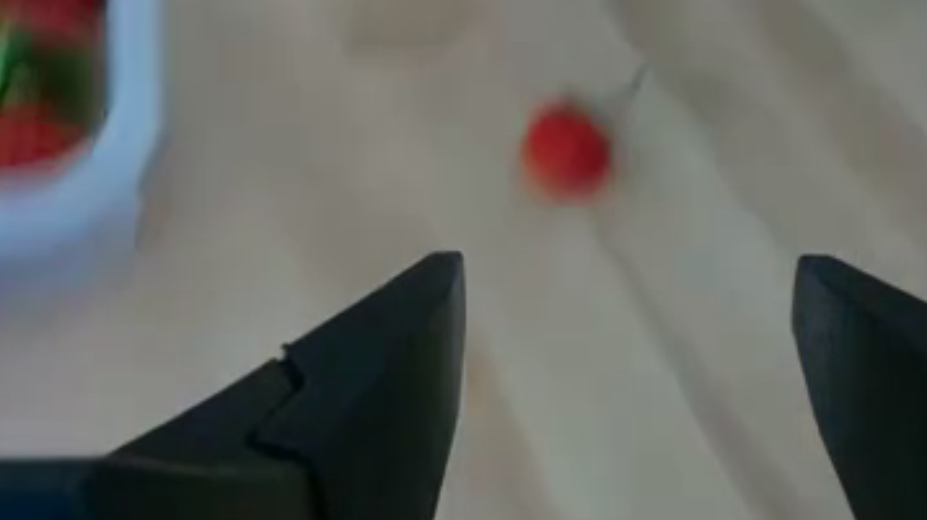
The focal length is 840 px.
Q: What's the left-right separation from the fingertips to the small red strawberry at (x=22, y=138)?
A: Just about 13.1 cm left.
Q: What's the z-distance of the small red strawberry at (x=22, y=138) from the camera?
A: About 18.8 cm.
